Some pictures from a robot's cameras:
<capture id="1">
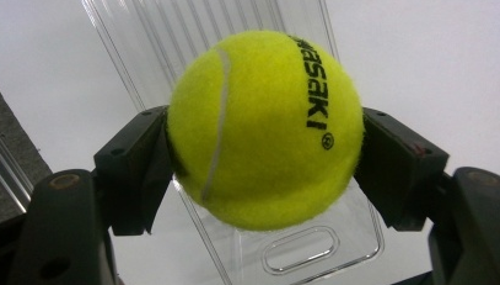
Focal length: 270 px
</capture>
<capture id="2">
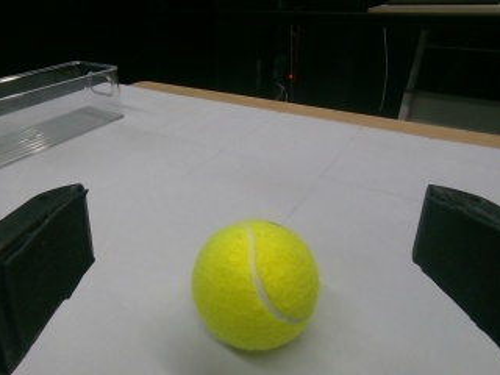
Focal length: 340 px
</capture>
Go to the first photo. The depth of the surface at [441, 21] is 199 millimetres.
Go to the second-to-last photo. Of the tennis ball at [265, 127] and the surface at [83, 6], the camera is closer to the tennis ball at [265, 127].
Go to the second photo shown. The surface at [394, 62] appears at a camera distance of 1500 millimetres.
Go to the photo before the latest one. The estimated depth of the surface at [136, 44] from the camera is 183 millimetres.
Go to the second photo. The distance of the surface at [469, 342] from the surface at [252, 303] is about 128 millimetres.
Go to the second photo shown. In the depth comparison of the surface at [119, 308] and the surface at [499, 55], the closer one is the surface at [119, 308].
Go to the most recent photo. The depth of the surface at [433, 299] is 216 millimetres.
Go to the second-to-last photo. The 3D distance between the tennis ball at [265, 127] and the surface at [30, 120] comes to 212 millimetres.
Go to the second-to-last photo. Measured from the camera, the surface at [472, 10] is 199 millimetres away.
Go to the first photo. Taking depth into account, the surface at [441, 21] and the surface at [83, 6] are 255 millimetres apart.
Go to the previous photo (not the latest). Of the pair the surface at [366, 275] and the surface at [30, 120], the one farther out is the surface at [366, 275].
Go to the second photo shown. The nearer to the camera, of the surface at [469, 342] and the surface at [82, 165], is the surface at [469, 342].
